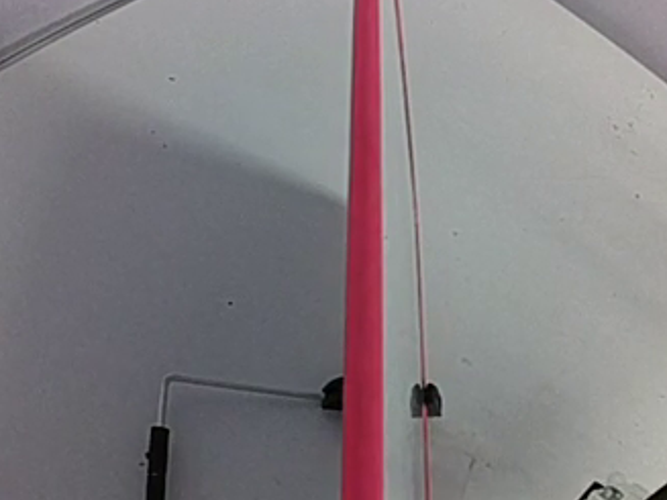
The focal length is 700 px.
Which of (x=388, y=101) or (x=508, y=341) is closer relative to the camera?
(x=508, y=341)

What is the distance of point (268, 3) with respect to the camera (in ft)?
2.064

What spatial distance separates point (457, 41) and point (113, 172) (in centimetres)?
37.5

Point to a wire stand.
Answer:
(156, 484)

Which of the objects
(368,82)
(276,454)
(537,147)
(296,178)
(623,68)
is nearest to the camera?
(368,82)

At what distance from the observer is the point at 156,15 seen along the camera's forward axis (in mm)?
580

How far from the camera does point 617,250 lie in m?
0.560

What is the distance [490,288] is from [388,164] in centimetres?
12.7

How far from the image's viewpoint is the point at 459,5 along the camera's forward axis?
71.4 centimetres

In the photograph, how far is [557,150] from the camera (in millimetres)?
613

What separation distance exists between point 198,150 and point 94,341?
0.562 ft

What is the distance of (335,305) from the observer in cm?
46.0

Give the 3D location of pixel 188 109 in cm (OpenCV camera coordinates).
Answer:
(-11.3, -10.9, 52.7)

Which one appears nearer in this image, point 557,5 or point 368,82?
point 368,82

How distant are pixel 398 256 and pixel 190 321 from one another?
0.516 ft

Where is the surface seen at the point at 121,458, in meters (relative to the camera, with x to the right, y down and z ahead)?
(-0.120, 0.116, 0.366)

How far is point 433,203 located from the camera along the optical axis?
0.533m

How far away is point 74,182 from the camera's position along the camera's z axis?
0.462 meters
